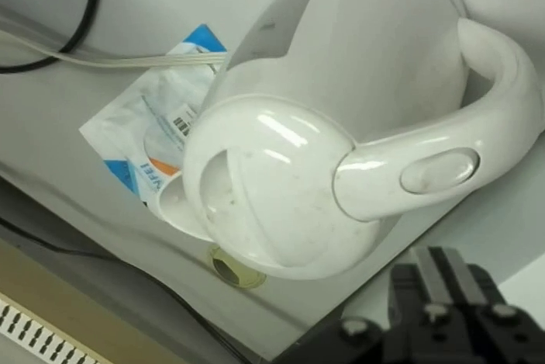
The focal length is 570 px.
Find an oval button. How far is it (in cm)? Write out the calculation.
Location: (440, 171)
Endpoints: (400, 185), (478, 160)
Size in the image = √((478 - 400)² + (185 - 160)²) = 82 px
Physical size ≈ 3.6 cm
Distance = focal length × physical size / size in the image = 570 × 3.6 / 82 = 25.0 cm
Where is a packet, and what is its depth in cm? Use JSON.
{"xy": [146, 118], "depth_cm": 57.3}
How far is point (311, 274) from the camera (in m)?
0.302
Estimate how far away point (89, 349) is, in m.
0.579
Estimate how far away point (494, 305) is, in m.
0.136
